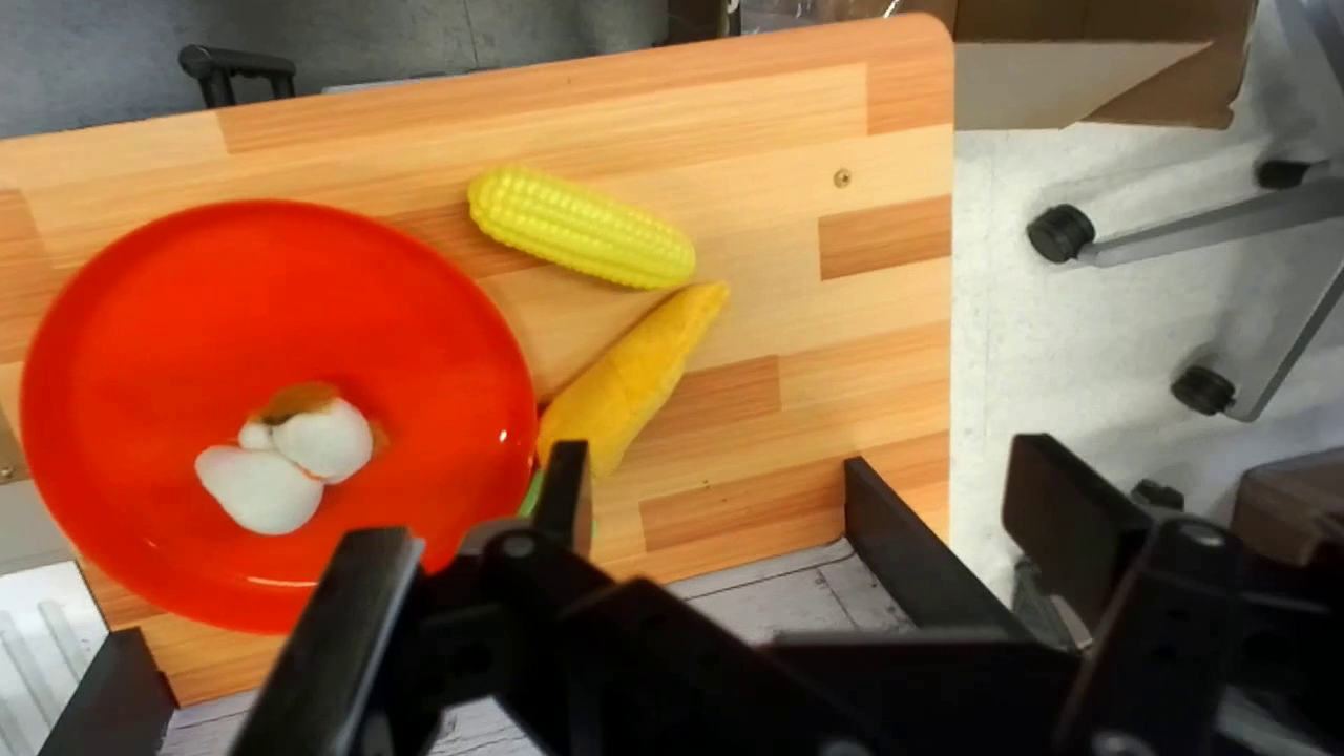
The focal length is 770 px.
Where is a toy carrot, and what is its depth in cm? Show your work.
Pixel: (636, 379)
Edges: (602, 353), (666, 401)
Apparent size = √((666 − 602)² + (401 − 353)²) = 80 px
Actual size ≈ 3.4 cm
Distance from the camera = focal length × actual size ÷ apparent size = 770 × 3.4 ÷ 80 = 32.7 cm
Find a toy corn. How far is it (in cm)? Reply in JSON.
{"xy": [583, 230], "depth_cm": 28.5}
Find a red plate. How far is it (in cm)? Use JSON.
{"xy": [264, 295], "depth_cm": 29.6}
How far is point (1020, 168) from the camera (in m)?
0.914
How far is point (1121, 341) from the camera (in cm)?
104.0
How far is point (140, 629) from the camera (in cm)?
33.5
